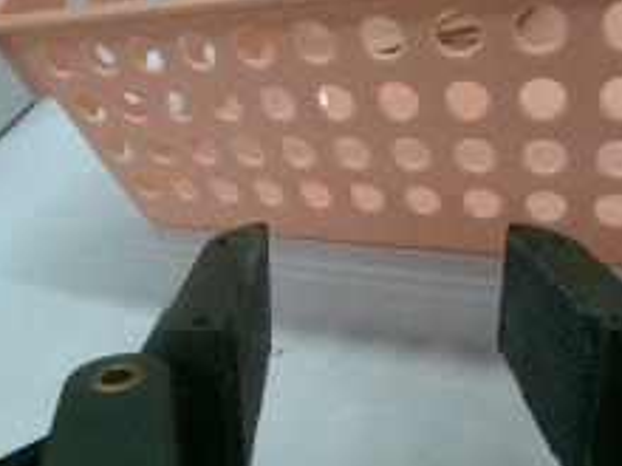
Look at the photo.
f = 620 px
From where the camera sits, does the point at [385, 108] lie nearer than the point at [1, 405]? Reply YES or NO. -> YES
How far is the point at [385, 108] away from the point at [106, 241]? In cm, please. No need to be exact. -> A string stretched from the point at [385, 108] to the point at [106, 241] would measure 13 cm.
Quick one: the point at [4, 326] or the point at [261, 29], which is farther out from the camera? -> Of the point at [261, 29] and the point at [4, 326], the more remote from the camera is the point at [4, 326].
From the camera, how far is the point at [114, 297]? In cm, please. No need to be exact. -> From the lens, the point at [114, 297] is about 20 cm away.
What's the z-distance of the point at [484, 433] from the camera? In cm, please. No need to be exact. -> Along the camera's viewing axis, the point at [484, 433] is 13 cm out.
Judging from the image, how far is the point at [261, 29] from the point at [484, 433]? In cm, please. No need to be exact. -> Measured in 3D, the distance from the point at [261, 29] to the point at [484, 433] is 10 cm.
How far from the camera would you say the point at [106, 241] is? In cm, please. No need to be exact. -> The camera is separated from the point at [106, 241] by 22 cm.
